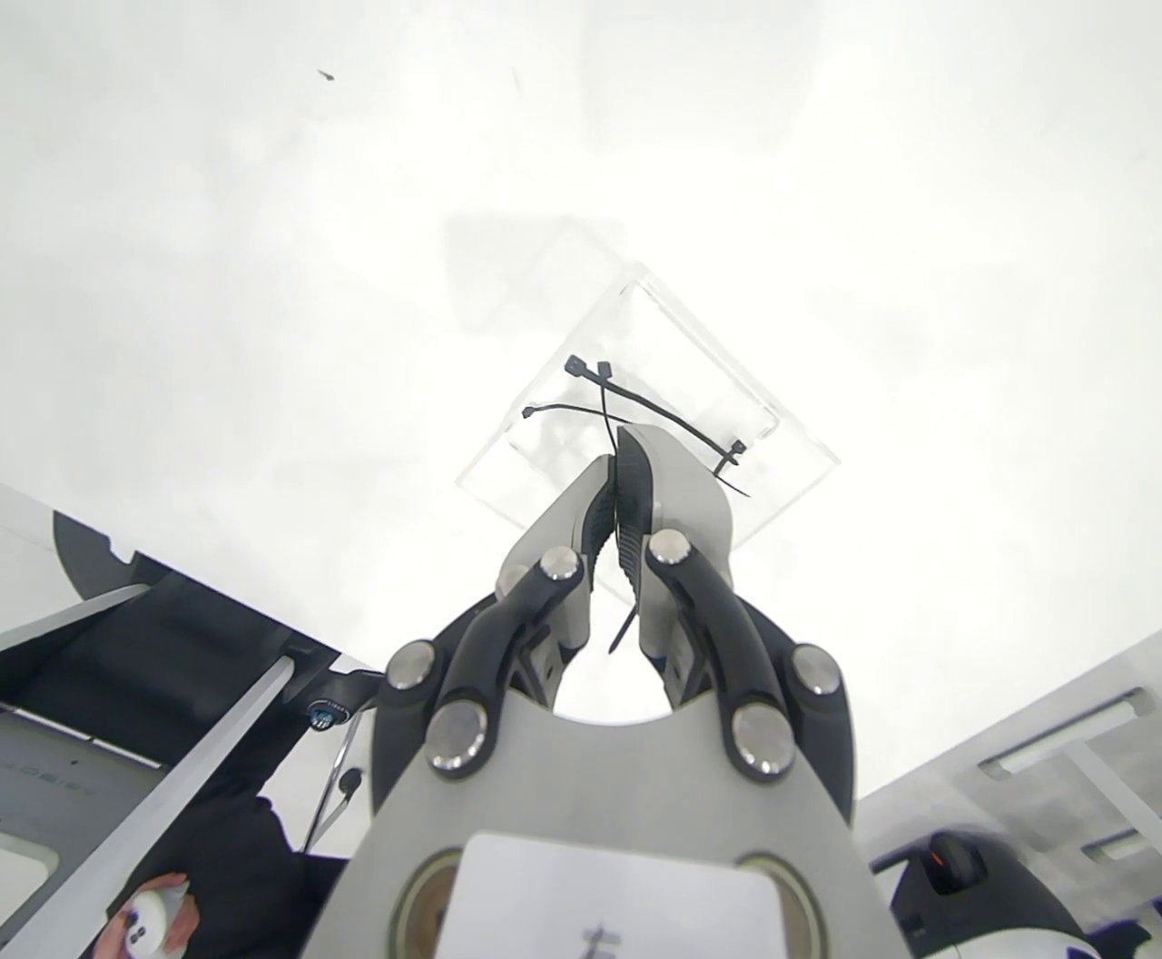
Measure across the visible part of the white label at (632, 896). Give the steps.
Actual size ≈ 3.5 cm
Endpoints: (450, 896), (781, 896)
Apparent size = 781 − 450 = 331 px
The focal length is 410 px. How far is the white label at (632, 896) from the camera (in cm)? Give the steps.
Depth = focal length × actual size ÷ apparent size = 410 × 3.5 ÷ 331 = 4.3 cm
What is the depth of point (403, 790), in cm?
5.3
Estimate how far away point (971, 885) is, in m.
1.281
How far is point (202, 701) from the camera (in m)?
0.490
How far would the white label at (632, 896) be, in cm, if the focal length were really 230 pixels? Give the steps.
Depth = focal length × actual size ÷ apparent size = 230 × 3.5 ÷ 331 = 2.4 cm
